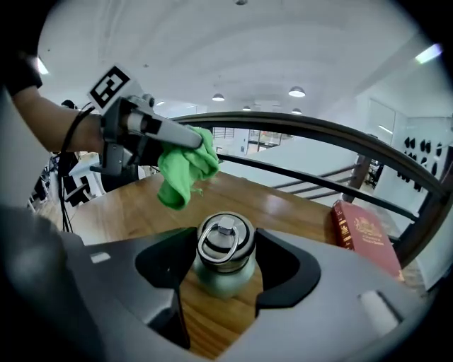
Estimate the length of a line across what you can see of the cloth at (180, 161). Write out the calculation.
True size: about 8.0 cm
Edge pixels: (163, 145), (199, 180)
Size in the image = sqrt((199 - 163)^2 + (180 - 145)^2) = 50 px
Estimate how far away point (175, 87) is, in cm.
326.7
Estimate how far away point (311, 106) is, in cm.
324.1
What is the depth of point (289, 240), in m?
0.060
